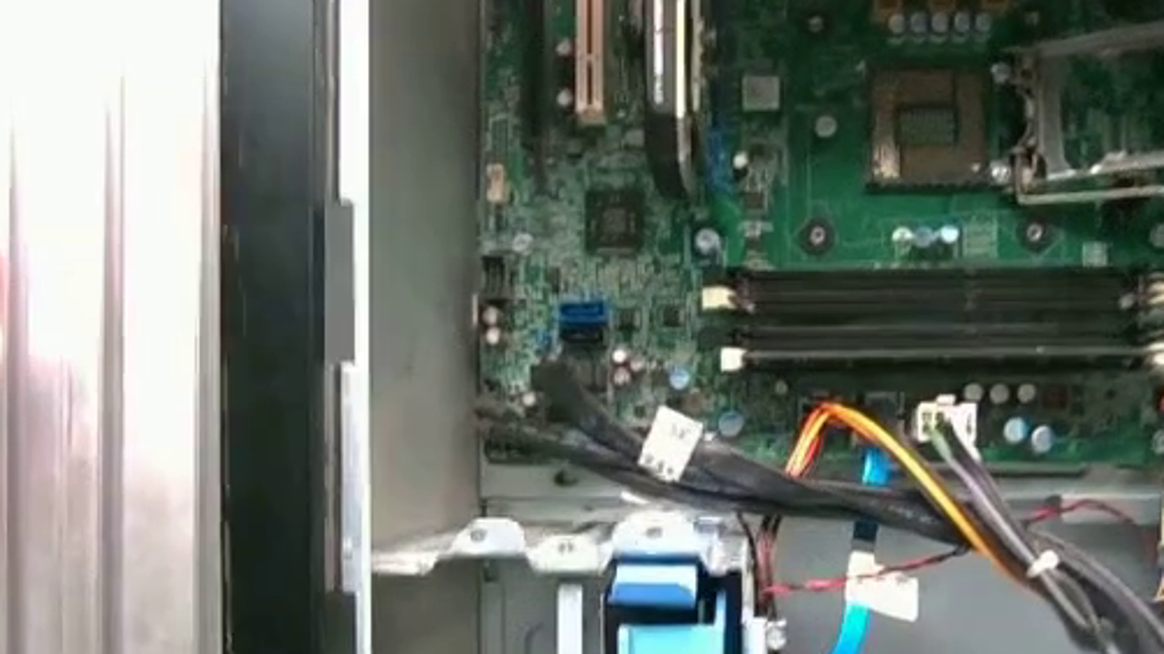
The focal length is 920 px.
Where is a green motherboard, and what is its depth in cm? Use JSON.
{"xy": [849, 251], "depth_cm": 32.1}
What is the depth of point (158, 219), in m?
0.359
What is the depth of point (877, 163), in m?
0.319
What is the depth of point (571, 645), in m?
0.189
